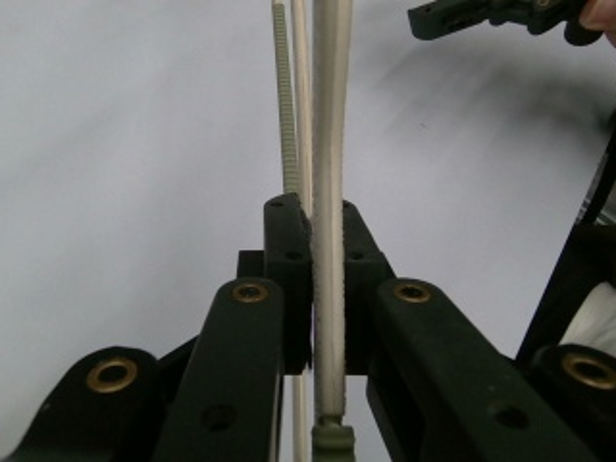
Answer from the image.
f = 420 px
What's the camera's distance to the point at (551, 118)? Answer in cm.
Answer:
34.6 cm
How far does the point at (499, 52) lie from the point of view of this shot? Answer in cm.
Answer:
36.5 cm
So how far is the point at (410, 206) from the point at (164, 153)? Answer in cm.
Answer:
15.2 cm
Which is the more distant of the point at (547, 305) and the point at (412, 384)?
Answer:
the point at (547, 305)
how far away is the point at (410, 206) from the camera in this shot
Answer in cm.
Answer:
26.6 cm
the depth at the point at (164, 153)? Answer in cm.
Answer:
23.4 cm
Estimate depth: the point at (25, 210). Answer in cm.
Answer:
19.8 cm
